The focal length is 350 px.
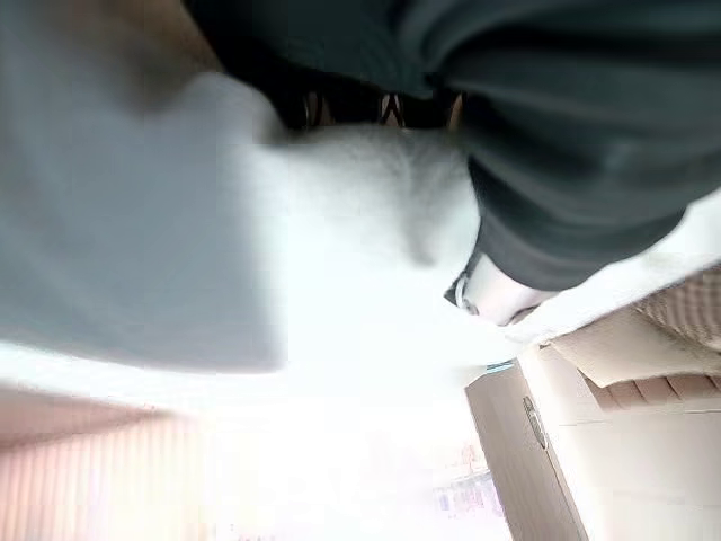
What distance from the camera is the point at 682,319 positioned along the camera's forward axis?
1.026 meters

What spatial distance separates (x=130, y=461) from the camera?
69.05 inches

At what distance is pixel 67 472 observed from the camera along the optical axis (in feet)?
5.504

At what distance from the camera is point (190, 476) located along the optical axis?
70.19 inches

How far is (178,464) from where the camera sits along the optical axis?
1.789 m

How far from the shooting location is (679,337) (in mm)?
1087

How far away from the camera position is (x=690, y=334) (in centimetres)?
104.4

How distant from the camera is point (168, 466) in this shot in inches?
70.02
